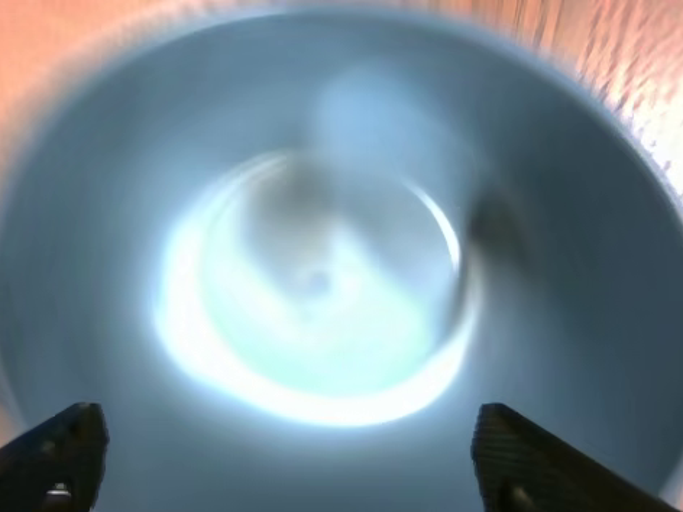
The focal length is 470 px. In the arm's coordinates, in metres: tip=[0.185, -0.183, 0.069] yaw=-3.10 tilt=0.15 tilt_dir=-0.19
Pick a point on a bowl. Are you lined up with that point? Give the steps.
Bowl: pixel (342, 237)
Where the gripper would land: (314, 276)
Gap right in the picture ≈ 0.010 m
Gap up in the picture ≈ 0.015 m
Picture right, in the arm's axes = (cos(yaw), sin(yaw)) = (cos(-3.10), sin(-3.10)) = (-0.999, -0.042)
Picture up, in the arm's axes = (-sin(yaw), cos(yaw)) = (0.042, -0.999)
Move = gap right × picture right + gap up × picture up = 0.010 × (-0.999, -0.042) + 0.015 × (0.042, -0.999) = (-0.009, -0.015) m
Goal = tip + move = (0.185, -0.183) + (-0.009, -0.015) = (0.176, -0.198) m
Distance to move = √((-0.009)² + (-0.015)²) = 0.017 m
Lined up (within 0.02 m)? 0.017 < 0.02, so yes
